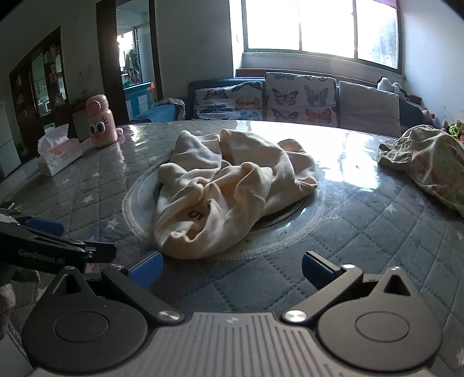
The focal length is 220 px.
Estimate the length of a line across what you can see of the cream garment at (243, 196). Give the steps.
Actual size ≈ 19.1 cm
Endpoints: (160, 190), (295, 201)
Size in the image = √((295 − 160)² + (201 − 190)²) = 135 px
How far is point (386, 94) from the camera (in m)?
1.347
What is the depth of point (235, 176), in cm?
28.9
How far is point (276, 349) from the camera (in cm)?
4.2
